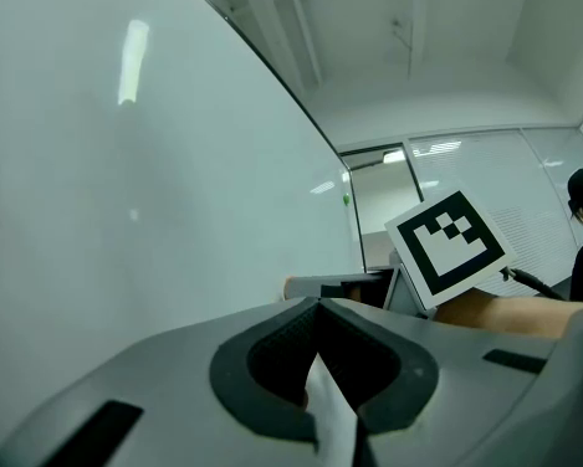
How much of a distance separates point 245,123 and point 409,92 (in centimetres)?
199.5

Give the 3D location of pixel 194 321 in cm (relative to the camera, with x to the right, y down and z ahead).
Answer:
(-7.1, 6.4, 12.7)

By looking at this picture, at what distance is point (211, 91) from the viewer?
0.541ft

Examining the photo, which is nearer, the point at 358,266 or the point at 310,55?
the point at 358,266

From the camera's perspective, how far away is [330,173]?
437 millimetres

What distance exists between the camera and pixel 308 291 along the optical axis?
17.7 centimetres

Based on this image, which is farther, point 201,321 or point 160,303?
point 201,321

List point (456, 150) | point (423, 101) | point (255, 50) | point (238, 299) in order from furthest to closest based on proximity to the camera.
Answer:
point (423, 101), point (456, 150), point (255, 50), point (238, 299)

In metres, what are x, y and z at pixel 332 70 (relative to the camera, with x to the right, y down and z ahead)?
(0.418, -1.833, 1.601)

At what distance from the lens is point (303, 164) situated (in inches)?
12.64

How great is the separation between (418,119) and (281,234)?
1746mm

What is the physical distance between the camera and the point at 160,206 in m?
0.120

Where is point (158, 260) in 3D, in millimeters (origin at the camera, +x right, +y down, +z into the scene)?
(-88, 20, 115)

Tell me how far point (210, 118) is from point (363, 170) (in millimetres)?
3359

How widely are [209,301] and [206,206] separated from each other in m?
0.076

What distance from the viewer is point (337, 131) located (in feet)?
4.729

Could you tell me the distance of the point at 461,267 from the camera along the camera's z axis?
0.263 ft

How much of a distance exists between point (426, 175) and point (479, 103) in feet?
3.678

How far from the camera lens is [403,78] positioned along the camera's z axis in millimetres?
1319

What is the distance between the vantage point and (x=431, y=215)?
0.101 metres

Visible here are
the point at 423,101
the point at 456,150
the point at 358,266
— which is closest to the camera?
the point at 358,266

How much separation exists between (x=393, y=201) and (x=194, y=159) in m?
3.198
